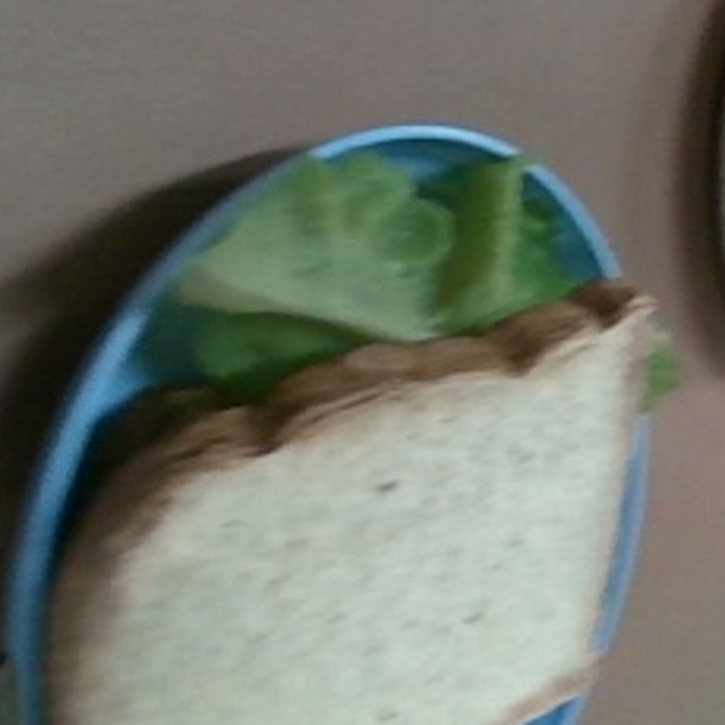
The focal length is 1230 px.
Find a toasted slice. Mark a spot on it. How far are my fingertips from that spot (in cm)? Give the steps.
Where the fingertips would meet: at (390, 676), depth ≈ 16.4 cm
Toasted slice: at (326, 587), depth ≈ 25.3 cm
Ahead = object depth − fingertip depth = 25.3 − 16.4 = 8.9 cm
Right of the fingertips ≈ -1.9 cm
Down from the fingertips ≈ 1.5 cm
Distance = √(ahead² + right² + down²) = √(8.9² + (-1.9)² + 1.5²) = 9.2 cm
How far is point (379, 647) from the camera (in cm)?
26.8
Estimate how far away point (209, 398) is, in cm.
25.3
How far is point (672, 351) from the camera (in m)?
0.43
